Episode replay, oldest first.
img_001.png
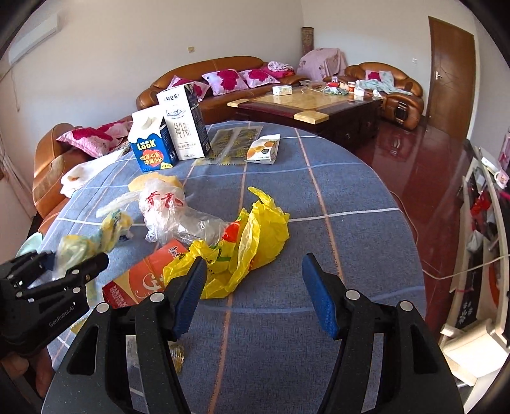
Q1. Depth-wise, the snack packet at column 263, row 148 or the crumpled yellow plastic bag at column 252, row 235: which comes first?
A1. The crumpled yellow plastic bag is nearer.

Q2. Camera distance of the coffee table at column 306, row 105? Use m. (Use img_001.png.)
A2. 1.098 metres, roughly.

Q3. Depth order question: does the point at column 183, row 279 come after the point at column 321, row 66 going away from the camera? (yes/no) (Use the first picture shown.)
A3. No

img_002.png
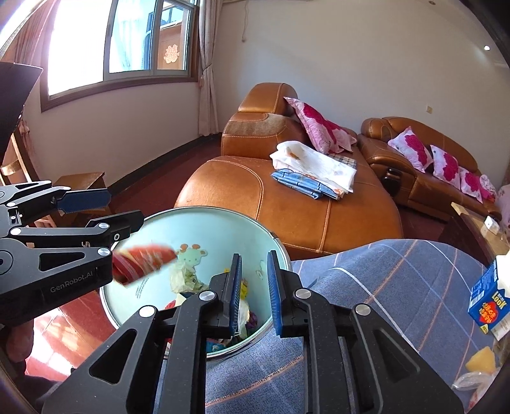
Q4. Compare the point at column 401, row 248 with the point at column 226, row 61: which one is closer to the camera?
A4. The point at column 401, row 248 is nearer the lens.

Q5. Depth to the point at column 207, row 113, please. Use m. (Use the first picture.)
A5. It's 1.751 metres away.

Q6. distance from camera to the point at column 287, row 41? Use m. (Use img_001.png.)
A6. Depth: 2.760 metres.

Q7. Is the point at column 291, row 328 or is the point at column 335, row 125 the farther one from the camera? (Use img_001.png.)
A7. I think the point at column 335, row 125.

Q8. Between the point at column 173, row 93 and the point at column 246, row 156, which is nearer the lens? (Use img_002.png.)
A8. The point at column 246, row 156 is nearer the lens.

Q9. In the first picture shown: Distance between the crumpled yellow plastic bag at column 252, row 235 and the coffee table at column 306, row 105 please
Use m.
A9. Estimated: 1.224 metres.

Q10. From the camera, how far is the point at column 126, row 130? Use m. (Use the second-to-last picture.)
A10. Depth: 1.486 metres.

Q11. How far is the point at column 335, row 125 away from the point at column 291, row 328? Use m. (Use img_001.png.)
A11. About 1.189 metres, straight-line.

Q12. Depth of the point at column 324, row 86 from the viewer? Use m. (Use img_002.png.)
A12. About 1.923 metres.

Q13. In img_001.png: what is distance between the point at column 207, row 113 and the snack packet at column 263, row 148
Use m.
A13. It's about 1.764 metres.

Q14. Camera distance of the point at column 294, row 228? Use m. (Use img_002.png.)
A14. Somewhere near 0.684 metres.

